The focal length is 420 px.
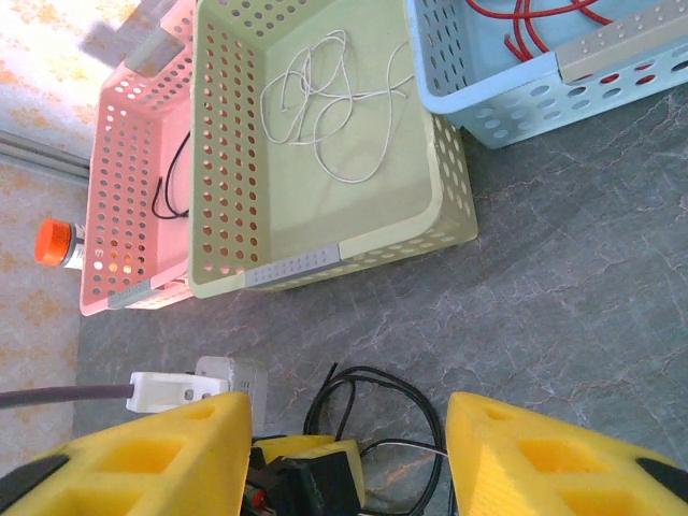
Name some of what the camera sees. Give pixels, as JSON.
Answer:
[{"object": "white cable", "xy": [321, 106]}]

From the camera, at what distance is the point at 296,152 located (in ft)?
1.284

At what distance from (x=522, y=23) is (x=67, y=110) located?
26.38 inches

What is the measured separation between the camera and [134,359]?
0.514 m

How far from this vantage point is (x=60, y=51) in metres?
0.549

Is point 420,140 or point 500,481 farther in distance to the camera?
point 420,140

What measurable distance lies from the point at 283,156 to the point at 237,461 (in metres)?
0.348

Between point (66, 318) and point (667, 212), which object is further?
point (66, 318)

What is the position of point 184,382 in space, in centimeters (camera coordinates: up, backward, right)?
(-6.9, -22.7, -8.9)

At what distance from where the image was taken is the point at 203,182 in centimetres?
34.8

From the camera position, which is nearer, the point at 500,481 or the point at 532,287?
the point at 500,481

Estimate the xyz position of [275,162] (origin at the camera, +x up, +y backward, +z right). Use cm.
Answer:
(8.8, -40.6, -7.0)

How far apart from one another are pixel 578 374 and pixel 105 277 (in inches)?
18.18

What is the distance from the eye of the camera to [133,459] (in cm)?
7.1

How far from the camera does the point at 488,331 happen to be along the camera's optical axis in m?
0.261

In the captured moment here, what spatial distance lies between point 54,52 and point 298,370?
1.775 feet

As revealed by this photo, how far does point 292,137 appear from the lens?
399 millimetres

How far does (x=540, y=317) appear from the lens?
24.4cm
